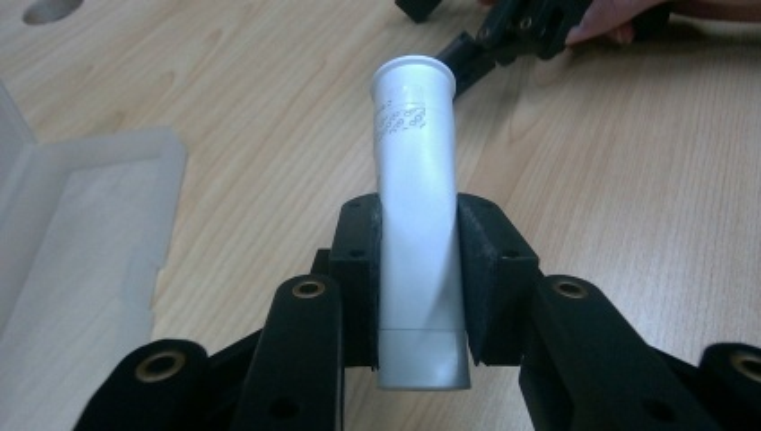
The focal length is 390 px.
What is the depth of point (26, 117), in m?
0.248
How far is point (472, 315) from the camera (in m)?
0.086
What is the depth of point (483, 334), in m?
0.080
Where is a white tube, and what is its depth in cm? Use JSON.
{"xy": [417, 223], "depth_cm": 9.6}
